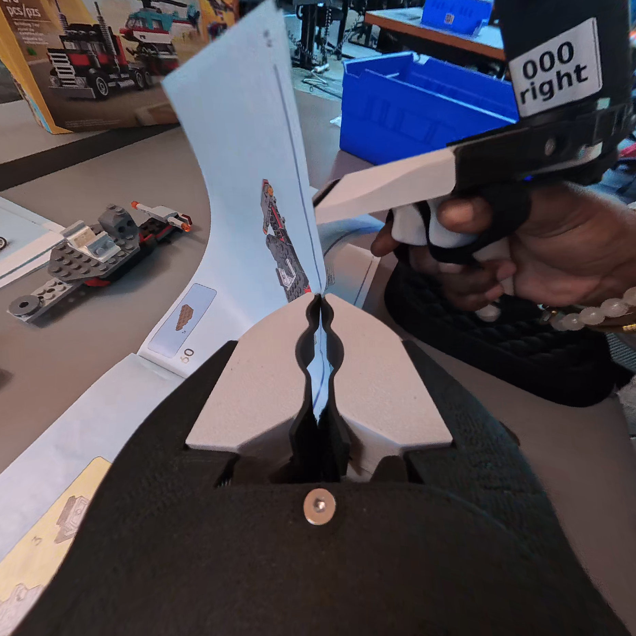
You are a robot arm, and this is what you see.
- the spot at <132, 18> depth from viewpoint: 32 cm.
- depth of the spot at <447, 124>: 32 cm.
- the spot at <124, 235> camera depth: 22 cm.
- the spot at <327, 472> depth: 15 cm.
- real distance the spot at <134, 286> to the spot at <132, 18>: 34 cm.
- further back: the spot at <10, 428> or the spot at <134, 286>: The spot at <134, 286>.
